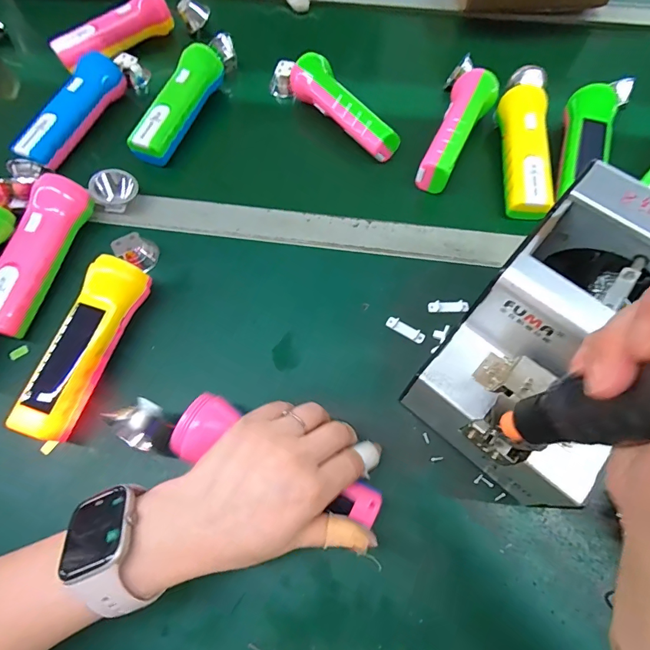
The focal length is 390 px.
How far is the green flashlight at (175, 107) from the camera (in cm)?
46.1
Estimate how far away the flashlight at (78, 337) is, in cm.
34.6
